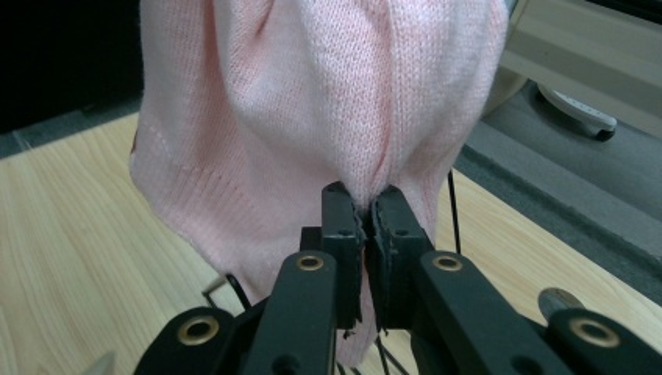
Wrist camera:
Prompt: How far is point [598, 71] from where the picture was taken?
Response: 105.2 cm

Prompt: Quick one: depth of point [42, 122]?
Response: 131.5 cm

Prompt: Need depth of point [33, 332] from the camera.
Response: 28.7 cm

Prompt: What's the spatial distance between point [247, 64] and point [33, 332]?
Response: 32.5 cm

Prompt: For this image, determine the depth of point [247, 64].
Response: 11.8 cm

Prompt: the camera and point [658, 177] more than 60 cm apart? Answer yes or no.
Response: Yes

